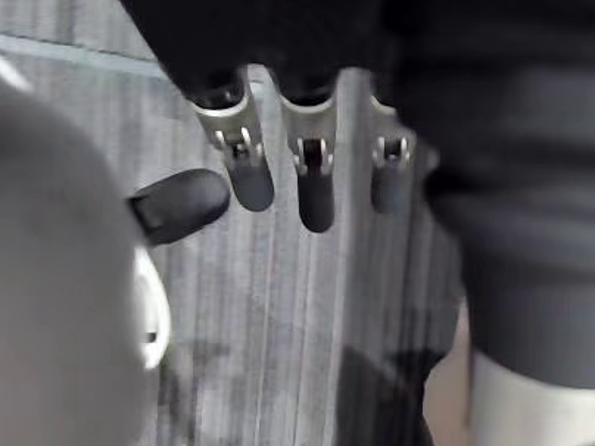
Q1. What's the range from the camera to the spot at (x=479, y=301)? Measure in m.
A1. Looks like 0.06 metres.

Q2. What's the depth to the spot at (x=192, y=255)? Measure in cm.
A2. 60 centimetres, roughly.

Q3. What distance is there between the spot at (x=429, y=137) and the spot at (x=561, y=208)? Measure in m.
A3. The distance is about 0.02 metres.

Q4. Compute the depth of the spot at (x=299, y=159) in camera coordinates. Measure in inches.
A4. The spot at (x=299, y=159) sits about 6 inches away.

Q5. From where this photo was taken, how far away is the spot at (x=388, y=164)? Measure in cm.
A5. That's 15 centimetres.

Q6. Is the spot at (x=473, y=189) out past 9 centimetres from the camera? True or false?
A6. false

